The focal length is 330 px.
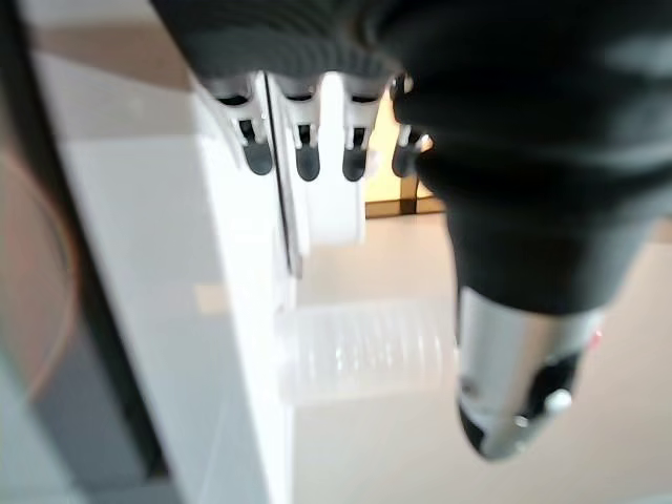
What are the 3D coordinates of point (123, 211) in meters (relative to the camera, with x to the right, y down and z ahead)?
(-0.074, -0.020, 0.113)

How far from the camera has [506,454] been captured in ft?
0.306

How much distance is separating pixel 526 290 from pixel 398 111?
0.149 feet

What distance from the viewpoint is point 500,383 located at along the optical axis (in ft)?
0.262

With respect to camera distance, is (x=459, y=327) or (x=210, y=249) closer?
(x=459, y=327)

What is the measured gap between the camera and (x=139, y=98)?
0.320 feet

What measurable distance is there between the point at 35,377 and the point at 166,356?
0.194 ft

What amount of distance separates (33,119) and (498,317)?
0.460 feet

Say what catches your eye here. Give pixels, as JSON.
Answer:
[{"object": "bottle", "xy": [362, 347]}]

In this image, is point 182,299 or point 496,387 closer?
point 496,387

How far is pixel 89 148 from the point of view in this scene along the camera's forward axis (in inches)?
4.05

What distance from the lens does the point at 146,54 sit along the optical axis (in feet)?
0.303

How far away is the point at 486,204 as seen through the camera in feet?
0.203

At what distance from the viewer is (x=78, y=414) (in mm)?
158

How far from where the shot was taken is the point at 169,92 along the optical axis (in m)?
0.098

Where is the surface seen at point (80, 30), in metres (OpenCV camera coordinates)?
(-0.071, -0.064, 0.089)

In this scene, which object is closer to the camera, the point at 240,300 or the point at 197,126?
the point at 197,126

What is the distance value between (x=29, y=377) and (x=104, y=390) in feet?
0.099
